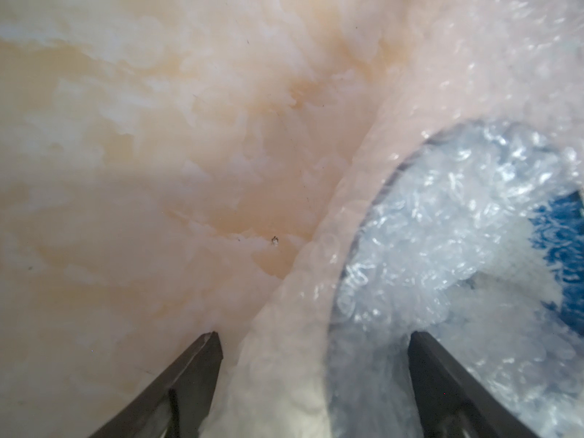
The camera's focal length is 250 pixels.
The distance between the camera and point (207, 64) comes out to 9.6 centimeters.
Point (359, 96) appears at a camera distance of 11.5 centimeters.
The real-world distance between point (107, 223) and the blue bowl at (572, 247) is approximately 17.0 centimeters.
The camera sees the blue bowl at (572, 247) at a depth of 8.5 centimeters.
The depth at point (287, 171) is 10.7 centimeters.
